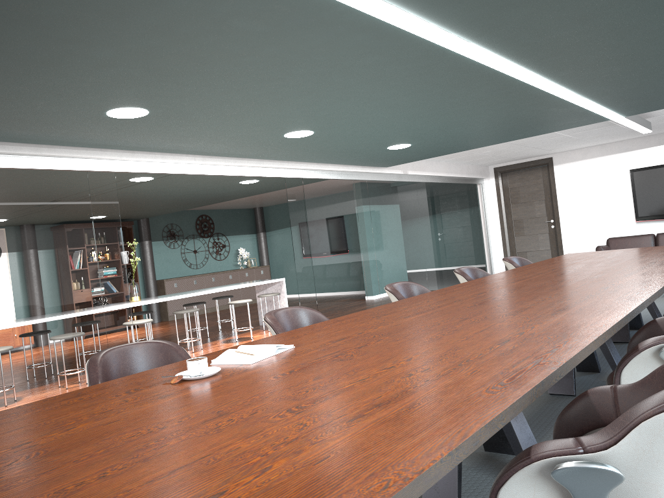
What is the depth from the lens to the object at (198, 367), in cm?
186.2
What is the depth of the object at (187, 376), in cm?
182.4
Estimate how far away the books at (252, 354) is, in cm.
212.3
